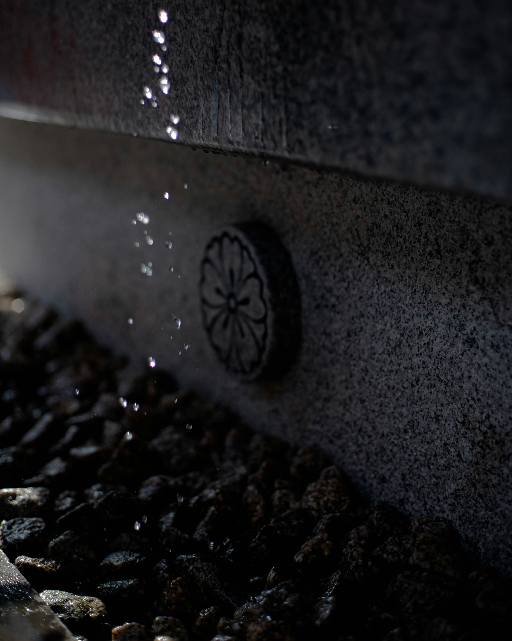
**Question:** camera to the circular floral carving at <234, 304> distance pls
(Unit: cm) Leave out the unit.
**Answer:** 63.1

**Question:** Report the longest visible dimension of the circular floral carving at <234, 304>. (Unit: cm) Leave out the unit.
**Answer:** 11.9

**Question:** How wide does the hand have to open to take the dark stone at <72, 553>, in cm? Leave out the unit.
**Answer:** 3.2

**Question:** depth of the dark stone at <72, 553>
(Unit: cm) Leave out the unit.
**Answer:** 53.2

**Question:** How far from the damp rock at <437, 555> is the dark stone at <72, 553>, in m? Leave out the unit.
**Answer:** 0.243

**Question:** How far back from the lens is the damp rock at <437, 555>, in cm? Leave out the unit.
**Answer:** 47.3

